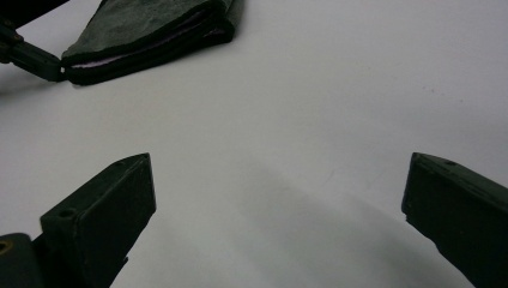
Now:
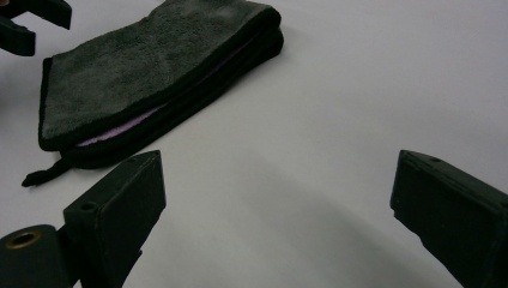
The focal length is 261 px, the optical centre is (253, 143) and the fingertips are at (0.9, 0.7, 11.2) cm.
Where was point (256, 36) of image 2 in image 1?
[203, 21]
